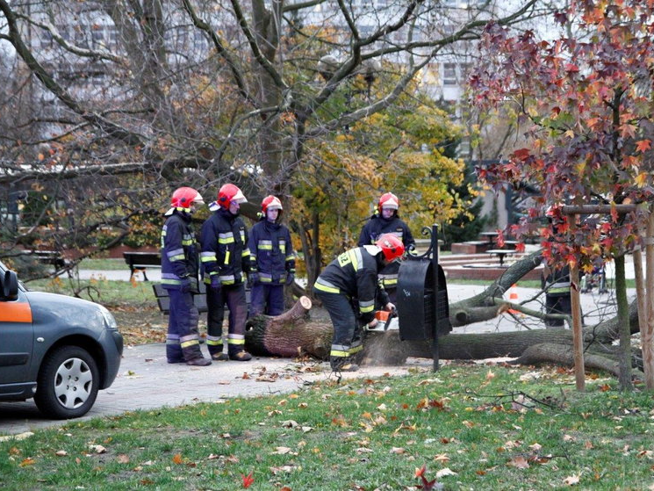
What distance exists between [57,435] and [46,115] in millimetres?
12415

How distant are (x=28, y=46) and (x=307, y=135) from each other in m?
5.60

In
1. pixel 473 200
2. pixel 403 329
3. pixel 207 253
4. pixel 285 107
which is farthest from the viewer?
pixel 473 200

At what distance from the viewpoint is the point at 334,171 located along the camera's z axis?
56.1 ft

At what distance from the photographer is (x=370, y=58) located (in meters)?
16.3

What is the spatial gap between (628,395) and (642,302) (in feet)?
2.49

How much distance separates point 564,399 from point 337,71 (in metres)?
9.63

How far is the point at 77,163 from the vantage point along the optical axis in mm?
16263

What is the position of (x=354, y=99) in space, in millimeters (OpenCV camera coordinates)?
(523, -2800, 18150)

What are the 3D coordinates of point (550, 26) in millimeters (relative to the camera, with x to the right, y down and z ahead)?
(3828, -3738, 16093)

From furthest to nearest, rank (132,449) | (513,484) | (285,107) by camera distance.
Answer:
(285,107), (132,449), (513,484)

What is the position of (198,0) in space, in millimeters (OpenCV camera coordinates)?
(-2280, -4358, 16854)

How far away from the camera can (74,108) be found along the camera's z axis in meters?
15.7

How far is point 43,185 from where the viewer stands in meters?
17.3

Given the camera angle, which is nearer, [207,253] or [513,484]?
[513,484]

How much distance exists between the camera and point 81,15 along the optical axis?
1818 cm

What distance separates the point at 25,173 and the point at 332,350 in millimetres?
8040

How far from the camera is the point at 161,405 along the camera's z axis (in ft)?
28.9

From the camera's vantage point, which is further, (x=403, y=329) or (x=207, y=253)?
(x=207, y=253)

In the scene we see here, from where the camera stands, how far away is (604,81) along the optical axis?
6600mm

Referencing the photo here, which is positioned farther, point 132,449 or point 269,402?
point 269,402

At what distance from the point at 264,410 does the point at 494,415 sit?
6.46 feet

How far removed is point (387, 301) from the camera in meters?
11.6
